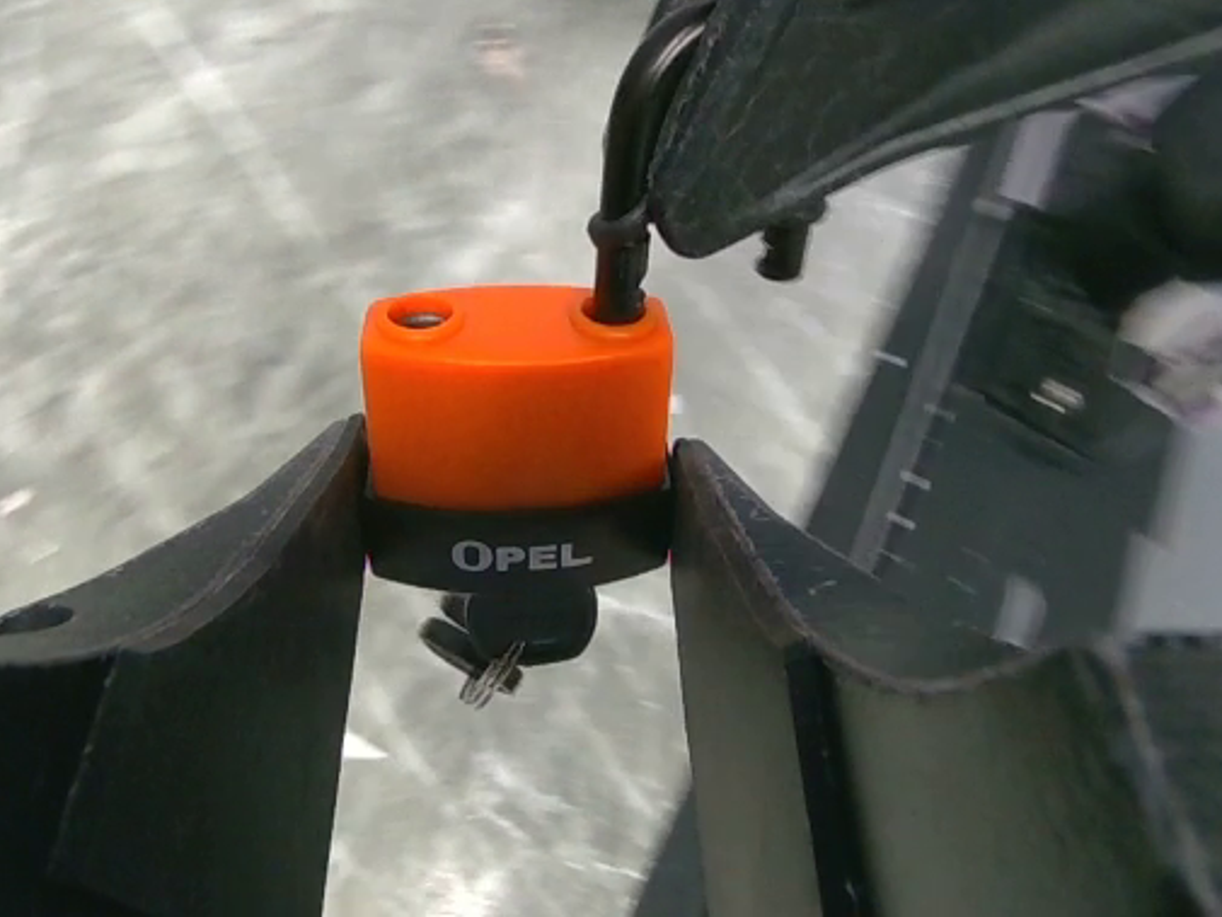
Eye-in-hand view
The estimated width of the orange-bodied padlock near (509, 402) is 4 cm.
From the lens, the orange-bodied padlock near (509, 402) is about 12 cm away.
